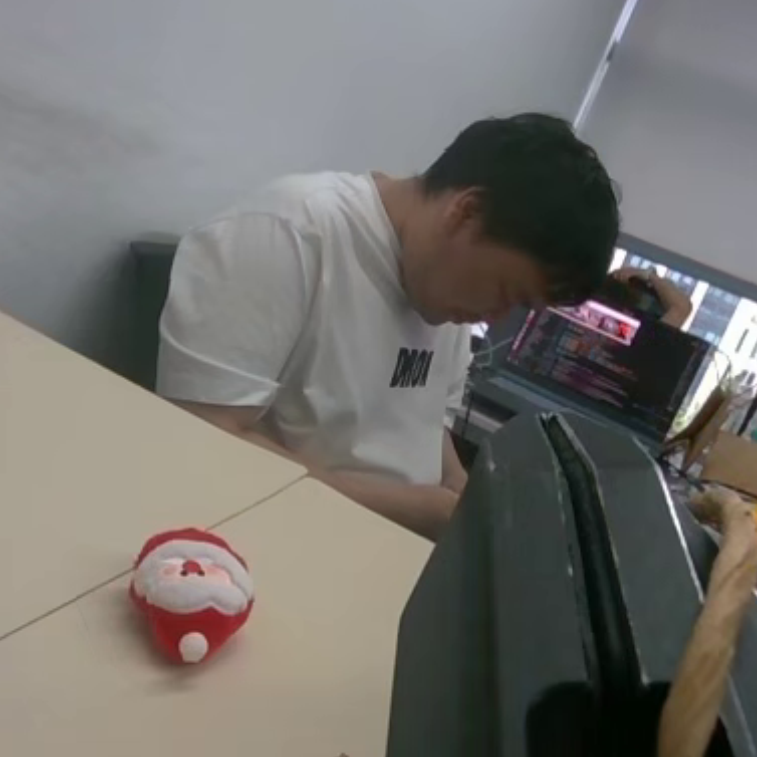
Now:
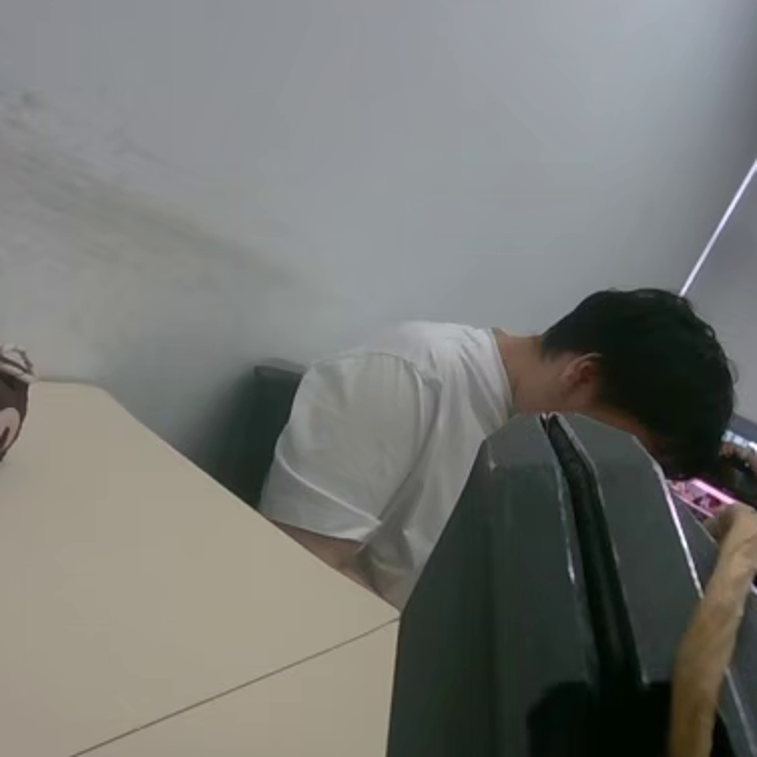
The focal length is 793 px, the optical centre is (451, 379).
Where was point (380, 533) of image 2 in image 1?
[280, 395]
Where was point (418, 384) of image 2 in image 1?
[297, 241]
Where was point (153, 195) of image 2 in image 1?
out of view
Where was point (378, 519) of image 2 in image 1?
[276, 381]
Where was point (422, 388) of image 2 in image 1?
[301, 244]
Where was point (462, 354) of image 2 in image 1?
[341, 204]
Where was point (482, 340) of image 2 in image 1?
[362, 187]
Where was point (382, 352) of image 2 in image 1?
[256, 212]
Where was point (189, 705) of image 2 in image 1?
[87, 584]
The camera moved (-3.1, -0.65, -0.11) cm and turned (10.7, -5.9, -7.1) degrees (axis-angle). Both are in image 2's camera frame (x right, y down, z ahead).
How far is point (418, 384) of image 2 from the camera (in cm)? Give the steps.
Same point in image 1: (297, 241)
Lens distortion: small
Without the rotation = (297, 241) rotated by (-10.7, 5.9, 7.1) degrees = (391, 379)
Shift in x = 391 - 418 = -27 px
Pixels from centre = 391 - 451 = -60 px
Depth = (focal length × move right - pixels from centre × move ahead) / shift = (793 × (-3.1) - (-60) × (-0.11)) / (-27) = (-2458.3 - 6.6) / (-27) = -2464.9 / (-27) = 91.3 cm
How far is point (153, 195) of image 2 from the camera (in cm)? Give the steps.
Same point in image 1: out of view, so can't triangulate
Estimated depth ≈ 80.2 cm
